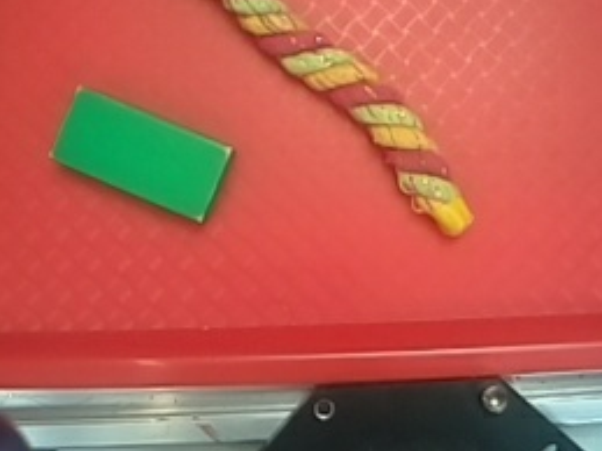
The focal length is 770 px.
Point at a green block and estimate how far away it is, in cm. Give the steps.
Location: (140, 156)
Edge pixels: (63, 121), (219, 188)
Span in pixels = sqrt((219 - 63)**2 + (188 - 121)**2) = 170 px
True span ~ 6.1 cm
Depth = focal length * true span / span in pixels = 770 * 6.1 / 170 = 27.6 cm
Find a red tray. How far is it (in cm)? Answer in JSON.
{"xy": [342, 328], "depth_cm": 27.8}
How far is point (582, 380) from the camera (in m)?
0.282
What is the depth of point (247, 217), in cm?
28.3
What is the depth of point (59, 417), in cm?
27.5
